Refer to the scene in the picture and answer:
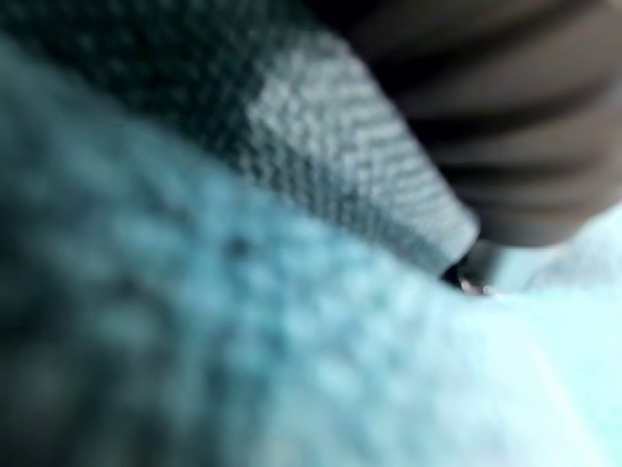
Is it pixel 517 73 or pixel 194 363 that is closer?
pixel 194 363

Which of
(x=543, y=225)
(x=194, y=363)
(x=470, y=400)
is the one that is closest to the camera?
(x=194, y=363)

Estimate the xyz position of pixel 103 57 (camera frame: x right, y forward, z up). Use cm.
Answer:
(-3.8, 5.4, 3.4)

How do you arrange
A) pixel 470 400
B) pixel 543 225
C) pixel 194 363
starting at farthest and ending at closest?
pixel 543 225
pixel 470 400
pixel 194 363

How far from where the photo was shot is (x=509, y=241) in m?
0.11

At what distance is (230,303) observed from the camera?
0.185 ft

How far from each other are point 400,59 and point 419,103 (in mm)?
11

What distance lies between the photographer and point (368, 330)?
0.07 metres

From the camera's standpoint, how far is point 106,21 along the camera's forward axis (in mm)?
52

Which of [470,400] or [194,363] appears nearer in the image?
[194,363]

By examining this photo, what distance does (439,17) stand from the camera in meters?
0.06

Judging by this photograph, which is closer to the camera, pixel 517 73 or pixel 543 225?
pixel 517 73

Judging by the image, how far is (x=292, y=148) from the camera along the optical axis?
6.6 centimetres

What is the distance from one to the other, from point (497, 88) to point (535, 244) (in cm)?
6.0

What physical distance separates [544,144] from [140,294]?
102mm

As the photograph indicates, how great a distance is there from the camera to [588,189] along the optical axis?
0.249 feet

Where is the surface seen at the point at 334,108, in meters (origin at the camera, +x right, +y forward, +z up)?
(0.004, 0.064, 0.030)

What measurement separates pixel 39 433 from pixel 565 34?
116mm

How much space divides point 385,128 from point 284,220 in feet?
0.10

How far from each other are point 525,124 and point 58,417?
117 millimetres

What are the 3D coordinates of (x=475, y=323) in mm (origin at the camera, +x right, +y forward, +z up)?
(47, 91, -21)

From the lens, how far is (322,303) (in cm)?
6.6

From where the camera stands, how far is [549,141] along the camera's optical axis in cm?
9.0
